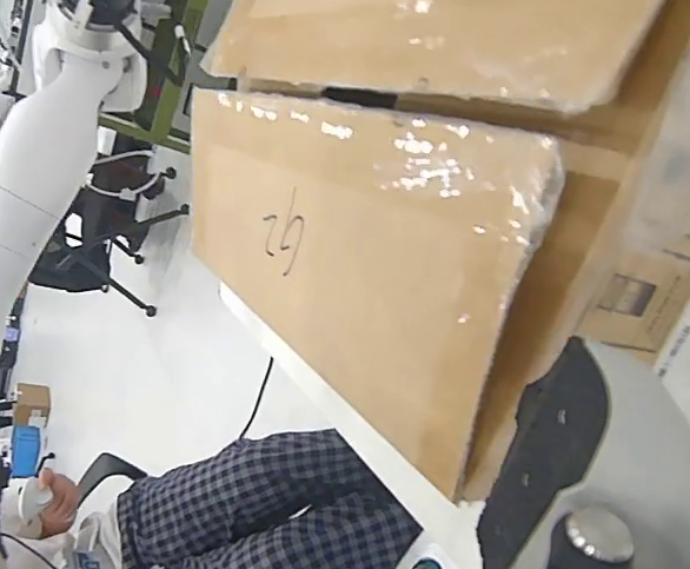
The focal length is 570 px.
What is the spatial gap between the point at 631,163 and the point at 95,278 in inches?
103.31

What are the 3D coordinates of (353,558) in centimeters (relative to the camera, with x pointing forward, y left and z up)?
(75.7, -1.1, -38.4)

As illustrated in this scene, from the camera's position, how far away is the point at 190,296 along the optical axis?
7.575 ft

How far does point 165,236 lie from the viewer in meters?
2.69

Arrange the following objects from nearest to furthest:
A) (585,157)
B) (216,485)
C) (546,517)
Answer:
(546,517) < (585,157) < (216,485)

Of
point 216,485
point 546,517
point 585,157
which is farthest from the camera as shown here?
point 216,485

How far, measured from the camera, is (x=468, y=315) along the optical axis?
0.19m

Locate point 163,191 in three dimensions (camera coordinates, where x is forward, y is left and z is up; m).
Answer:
(2.678, 0.888, 0.448)

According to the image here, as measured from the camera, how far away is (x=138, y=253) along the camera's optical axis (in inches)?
113.11

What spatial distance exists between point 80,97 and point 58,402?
156.44 inches

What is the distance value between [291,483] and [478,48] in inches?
29.66

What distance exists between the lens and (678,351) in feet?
0.70

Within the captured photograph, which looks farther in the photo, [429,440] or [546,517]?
[429,440]

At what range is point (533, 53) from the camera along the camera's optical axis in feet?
0.57

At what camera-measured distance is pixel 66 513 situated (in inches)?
37.14

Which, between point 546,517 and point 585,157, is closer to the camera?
point 546,517

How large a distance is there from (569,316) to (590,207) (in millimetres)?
31

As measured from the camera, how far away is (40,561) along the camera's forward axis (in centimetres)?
84.9

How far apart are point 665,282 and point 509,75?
0.08 meters

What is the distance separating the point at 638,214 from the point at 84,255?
2.55 meters

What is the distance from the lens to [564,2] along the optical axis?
0.17m

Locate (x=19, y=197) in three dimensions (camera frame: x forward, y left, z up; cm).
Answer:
(48.7, 29.8, 8.1)
